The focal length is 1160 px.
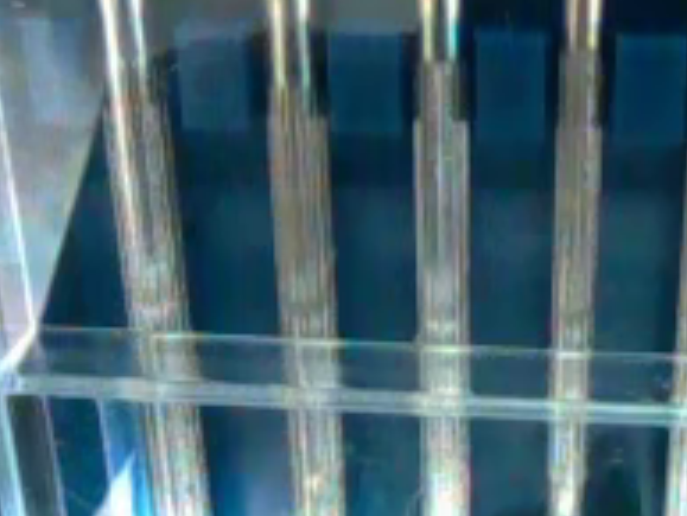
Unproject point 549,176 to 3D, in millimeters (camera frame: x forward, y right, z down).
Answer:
(75, 14, -5)

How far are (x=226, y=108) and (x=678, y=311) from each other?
0.108 feet

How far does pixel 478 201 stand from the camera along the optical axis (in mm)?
76

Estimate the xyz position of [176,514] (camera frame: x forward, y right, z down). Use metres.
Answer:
(0.088, -0.012, 0.018)

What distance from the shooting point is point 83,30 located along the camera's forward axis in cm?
7.7

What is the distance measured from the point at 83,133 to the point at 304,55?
0.016 meters

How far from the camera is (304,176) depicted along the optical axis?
0.078 metres

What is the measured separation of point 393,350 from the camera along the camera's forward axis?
0.081 m

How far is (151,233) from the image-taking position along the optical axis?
81 millimetres

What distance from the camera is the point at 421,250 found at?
7.8 centimetres

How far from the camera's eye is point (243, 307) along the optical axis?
0.082 meters

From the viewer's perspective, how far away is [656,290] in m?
0.076

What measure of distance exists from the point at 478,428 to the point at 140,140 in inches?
1.19

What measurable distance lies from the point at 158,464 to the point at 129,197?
0.020 m

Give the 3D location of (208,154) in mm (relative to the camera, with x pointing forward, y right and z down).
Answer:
(79, -9, -7)

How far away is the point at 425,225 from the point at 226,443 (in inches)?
0.85

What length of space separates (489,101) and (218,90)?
0.059ft

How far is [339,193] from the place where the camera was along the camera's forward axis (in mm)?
78
